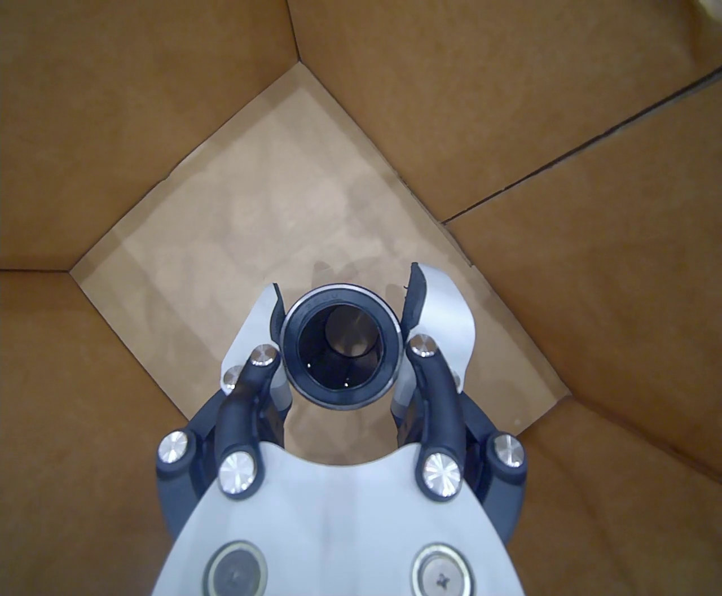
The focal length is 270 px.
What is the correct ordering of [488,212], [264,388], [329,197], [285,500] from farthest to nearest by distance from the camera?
[329,197] > [488,212] > [264,388] > [285,500]

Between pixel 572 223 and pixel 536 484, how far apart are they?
15.2 cm

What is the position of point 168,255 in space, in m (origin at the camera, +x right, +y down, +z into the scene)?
(-0.120, -0.021, 0.170)

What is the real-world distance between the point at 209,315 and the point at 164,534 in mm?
118

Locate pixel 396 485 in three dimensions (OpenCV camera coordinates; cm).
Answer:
(0.9, 4.2, 5.6)

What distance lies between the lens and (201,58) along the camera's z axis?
0.125 metres

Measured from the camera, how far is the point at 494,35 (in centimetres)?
6.2

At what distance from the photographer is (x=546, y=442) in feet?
0.535

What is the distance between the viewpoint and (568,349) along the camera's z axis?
143 millimetres

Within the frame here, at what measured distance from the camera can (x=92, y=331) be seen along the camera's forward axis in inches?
6.48

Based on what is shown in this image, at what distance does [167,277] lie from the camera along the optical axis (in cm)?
17.1

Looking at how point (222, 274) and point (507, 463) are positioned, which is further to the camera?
point (222, 274)

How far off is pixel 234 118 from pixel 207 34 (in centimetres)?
5.1

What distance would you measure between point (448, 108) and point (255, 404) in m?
0.117

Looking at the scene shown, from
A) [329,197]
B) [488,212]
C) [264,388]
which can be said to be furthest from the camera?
[329,197]

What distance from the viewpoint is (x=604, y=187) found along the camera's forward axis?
6.7cm

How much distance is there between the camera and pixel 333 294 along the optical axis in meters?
0.103

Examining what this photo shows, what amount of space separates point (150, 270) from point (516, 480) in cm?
21.2

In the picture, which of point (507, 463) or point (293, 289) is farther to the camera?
point (293, 289)

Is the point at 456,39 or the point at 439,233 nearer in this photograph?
the point at 456,39

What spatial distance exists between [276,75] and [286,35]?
0.078 ft

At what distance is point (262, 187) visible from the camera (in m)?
0.169

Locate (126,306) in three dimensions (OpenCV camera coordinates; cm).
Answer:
(-15.1, 1.3, 17.2)
